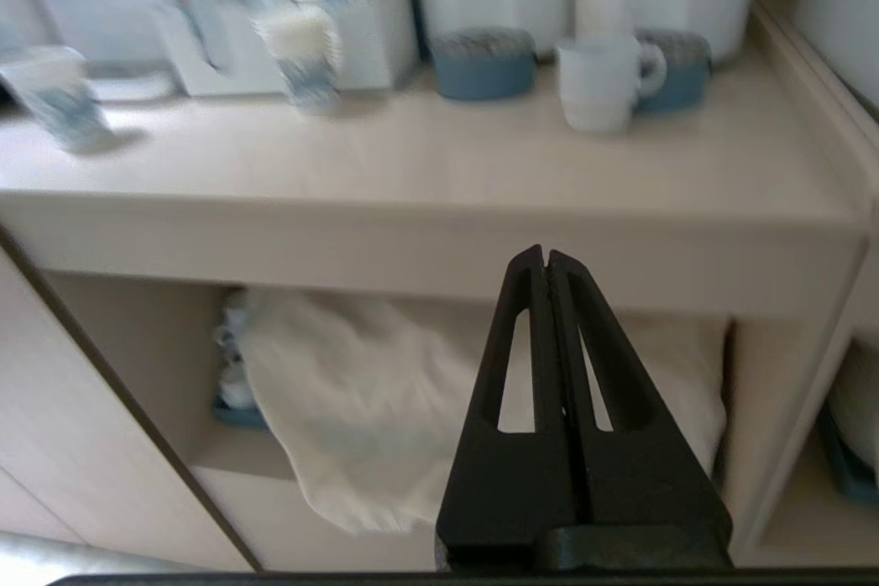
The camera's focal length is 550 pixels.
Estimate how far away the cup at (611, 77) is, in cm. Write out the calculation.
Real size ~ 8.9 cm
Edge pixels: (611, 34), (611, 133)
Apparent size = 133 - 34 = 99 px
Distance from the camera = focal length * real size / apparent size = 550 * 8.9 / 99 = 49.4 cm
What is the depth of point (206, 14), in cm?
62.9
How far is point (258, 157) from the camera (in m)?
0.542
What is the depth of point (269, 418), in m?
0.797
